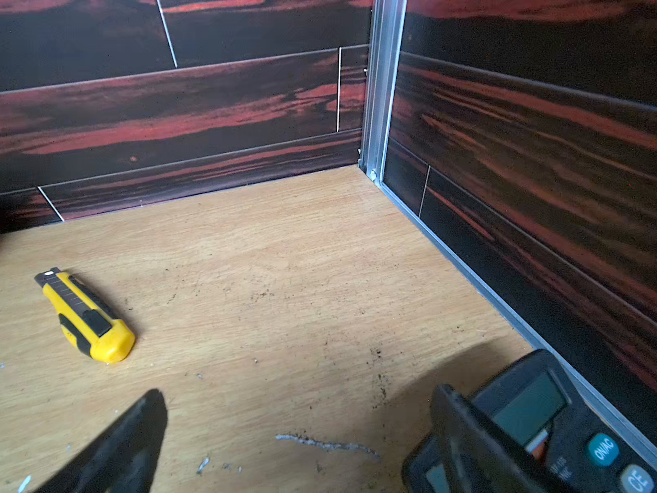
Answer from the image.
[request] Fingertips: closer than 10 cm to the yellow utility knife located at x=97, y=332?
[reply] no
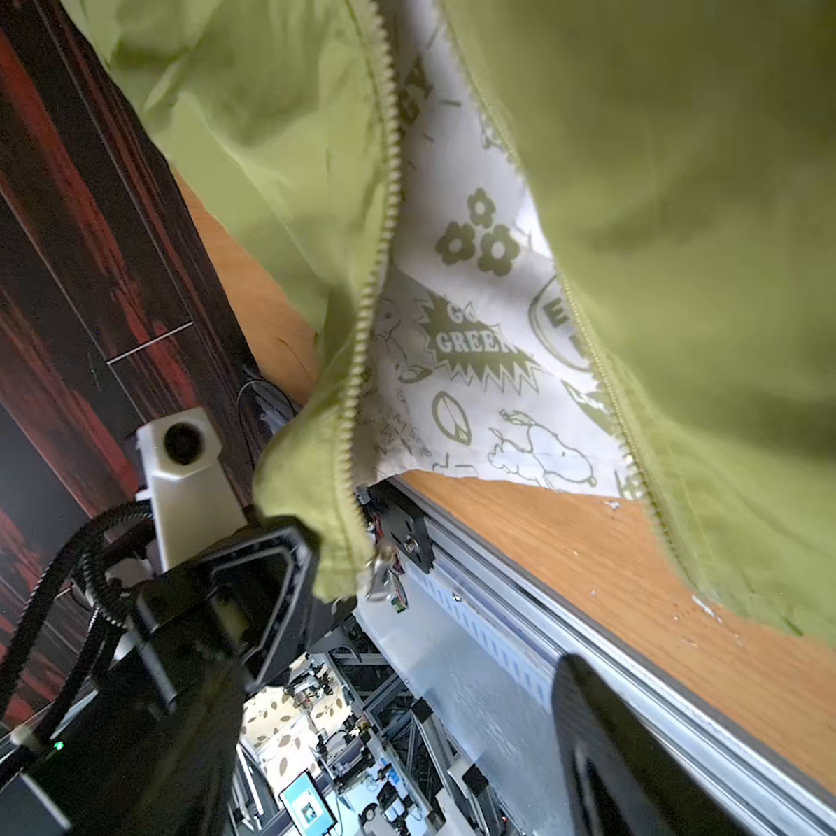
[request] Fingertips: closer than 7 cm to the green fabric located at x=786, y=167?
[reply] no
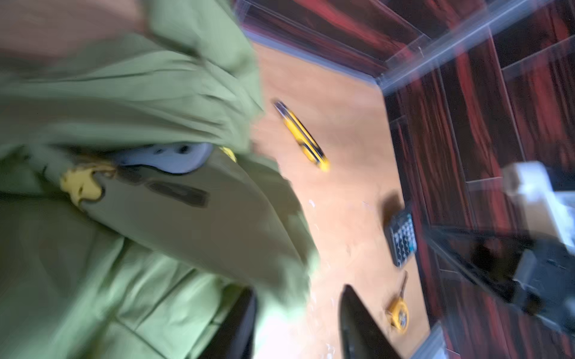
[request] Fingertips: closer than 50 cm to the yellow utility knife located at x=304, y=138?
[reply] yes
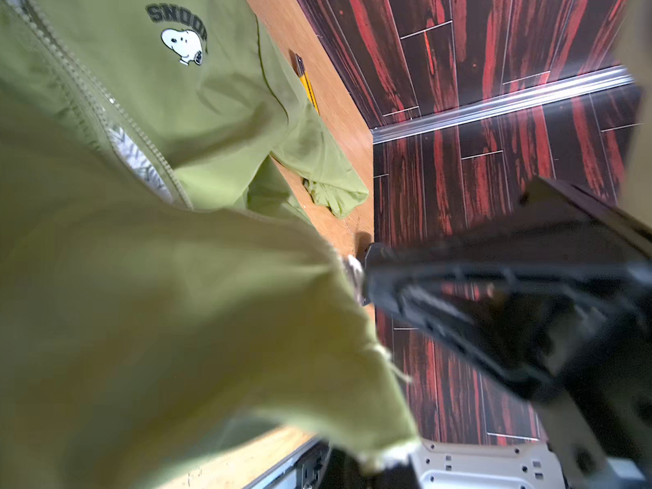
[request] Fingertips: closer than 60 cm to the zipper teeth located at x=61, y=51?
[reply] yes
